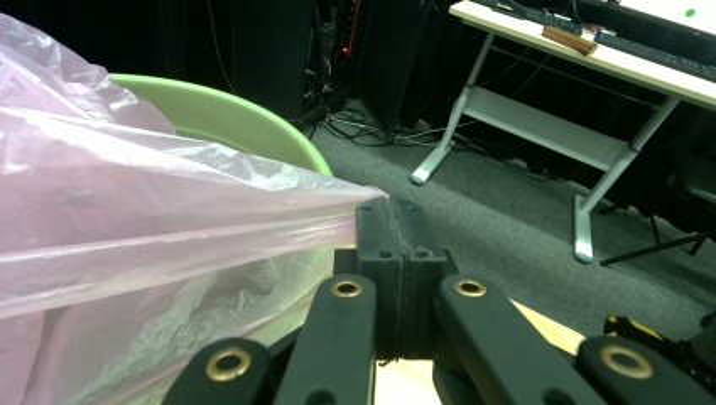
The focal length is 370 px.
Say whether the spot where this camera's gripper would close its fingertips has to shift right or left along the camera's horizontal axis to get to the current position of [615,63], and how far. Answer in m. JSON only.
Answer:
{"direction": "right", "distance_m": 0.802}

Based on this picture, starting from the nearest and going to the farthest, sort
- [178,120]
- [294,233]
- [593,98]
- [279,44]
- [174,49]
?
1. [294,233]
2. [178,120]
3. [174,49]
4. [279,44]
5. [593,98]

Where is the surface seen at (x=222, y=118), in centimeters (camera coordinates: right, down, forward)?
(-9.0, -5.6, 24.5)

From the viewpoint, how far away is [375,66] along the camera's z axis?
5.888 ft

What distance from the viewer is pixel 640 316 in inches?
54.17

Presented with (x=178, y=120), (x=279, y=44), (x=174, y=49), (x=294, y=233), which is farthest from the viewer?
(x=279, y=44)

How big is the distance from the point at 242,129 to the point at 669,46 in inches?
70.61

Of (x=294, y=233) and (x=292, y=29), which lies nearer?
(x=294, y=233)

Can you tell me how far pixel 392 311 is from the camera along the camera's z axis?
3.12 inches

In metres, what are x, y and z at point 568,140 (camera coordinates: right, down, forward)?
(0.993, -0.292, 1.720)

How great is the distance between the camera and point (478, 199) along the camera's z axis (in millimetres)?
1727

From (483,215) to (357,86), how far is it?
979mm

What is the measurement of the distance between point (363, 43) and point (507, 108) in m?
0.790

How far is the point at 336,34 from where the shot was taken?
6.097 ft

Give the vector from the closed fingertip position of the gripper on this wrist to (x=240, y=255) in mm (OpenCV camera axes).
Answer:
(-47, 11, 9)

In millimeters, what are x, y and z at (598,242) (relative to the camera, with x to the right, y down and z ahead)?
(1103, 180, 1667)

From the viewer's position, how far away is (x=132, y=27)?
1201 mm

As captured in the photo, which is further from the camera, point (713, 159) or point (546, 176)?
point (546, 176)

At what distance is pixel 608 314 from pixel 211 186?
5.355ft

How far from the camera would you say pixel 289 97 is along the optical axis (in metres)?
1.625

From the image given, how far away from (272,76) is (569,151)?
55.25 inches

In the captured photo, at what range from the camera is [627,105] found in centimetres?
158.6

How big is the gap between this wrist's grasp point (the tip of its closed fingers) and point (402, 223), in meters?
0.018

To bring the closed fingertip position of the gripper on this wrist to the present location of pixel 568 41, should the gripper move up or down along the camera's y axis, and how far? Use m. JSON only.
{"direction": "up", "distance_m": 0.525}

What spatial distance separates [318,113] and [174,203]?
178.7 cm

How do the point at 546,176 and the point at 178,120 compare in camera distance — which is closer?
the point at 178,120

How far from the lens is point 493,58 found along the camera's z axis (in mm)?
1713
